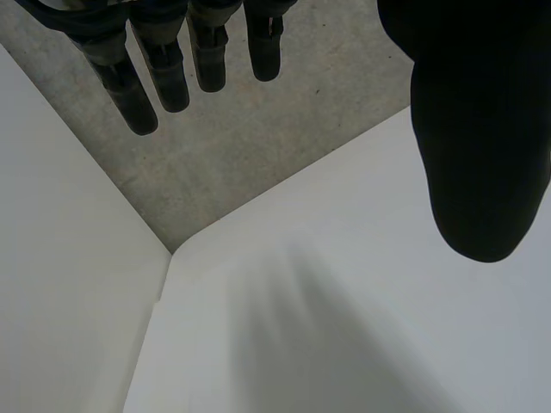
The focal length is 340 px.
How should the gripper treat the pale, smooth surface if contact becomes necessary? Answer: It should touch the surface lightly and avoid scraping it, so that the smooth finish is not marked.
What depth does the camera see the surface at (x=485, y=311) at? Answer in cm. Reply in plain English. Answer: Approximately 21.8 cm.
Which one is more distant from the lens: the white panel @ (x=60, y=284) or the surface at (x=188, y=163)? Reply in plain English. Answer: The surface at (x=188, y=163) is the more distant one.
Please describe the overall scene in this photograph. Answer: Dark gripper fingers extend into the view from the upper edge, with a larger dark, rounded part at the right. Beyond them, plain white surfaces meet a mottled grey surface at a corner. A soft, blurred shadow falls across the white surface in the lower part of the view.
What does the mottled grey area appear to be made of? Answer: It appears to be made of concrete or a similar stone-like material.
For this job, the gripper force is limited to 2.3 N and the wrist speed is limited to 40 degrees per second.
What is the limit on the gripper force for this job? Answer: The limit is 2.3 N.
